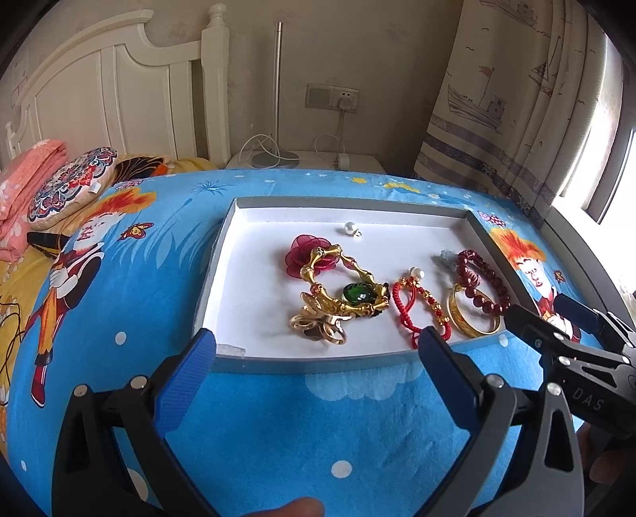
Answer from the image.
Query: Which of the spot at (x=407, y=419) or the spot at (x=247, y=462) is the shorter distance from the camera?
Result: spot at (x=247, y=462)
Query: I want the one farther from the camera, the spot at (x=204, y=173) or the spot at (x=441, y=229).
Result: spot at (x=204, y=173)
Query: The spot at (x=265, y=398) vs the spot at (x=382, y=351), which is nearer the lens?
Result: spot at (x=265, y=398)
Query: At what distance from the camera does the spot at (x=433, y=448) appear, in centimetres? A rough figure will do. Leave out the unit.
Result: 12
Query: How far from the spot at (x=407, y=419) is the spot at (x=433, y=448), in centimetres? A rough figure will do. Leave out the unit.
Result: 3
